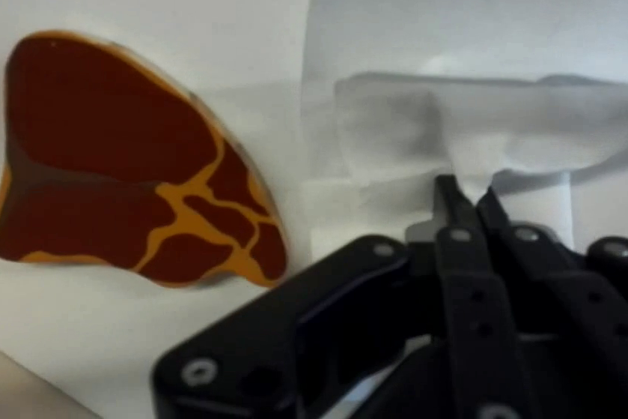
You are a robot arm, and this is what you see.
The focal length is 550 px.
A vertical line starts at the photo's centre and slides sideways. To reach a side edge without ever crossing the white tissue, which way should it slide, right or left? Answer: left
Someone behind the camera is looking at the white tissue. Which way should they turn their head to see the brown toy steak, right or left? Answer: left
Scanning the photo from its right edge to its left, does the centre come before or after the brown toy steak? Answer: before
